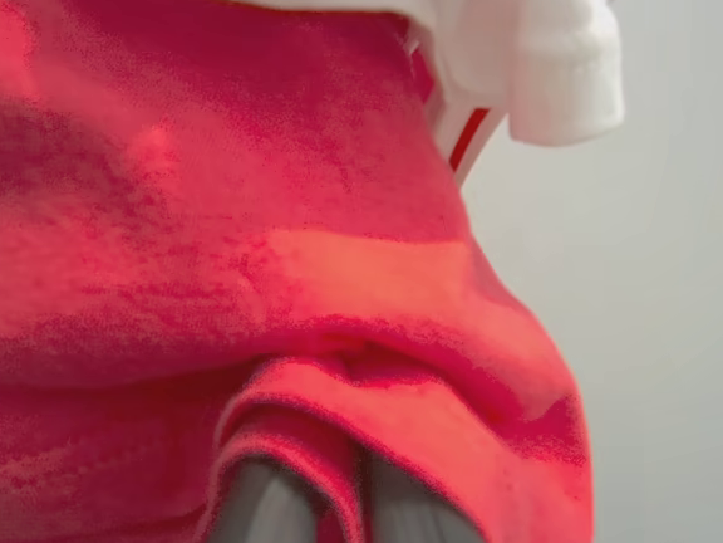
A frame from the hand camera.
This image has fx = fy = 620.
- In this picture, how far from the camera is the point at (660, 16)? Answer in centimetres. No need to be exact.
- 50 centimeters
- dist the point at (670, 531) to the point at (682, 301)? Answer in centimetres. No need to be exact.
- 22 centimeters
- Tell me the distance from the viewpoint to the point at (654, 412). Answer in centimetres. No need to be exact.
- 57 centimeters
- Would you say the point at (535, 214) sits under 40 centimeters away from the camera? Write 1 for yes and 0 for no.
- 0
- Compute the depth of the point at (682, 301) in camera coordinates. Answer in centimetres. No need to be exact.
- 54 centimeters
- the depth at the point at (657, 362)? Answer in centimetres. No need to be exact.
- 56 centimeters
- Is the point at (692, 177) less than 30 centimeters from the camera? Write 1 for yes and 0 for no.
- 0
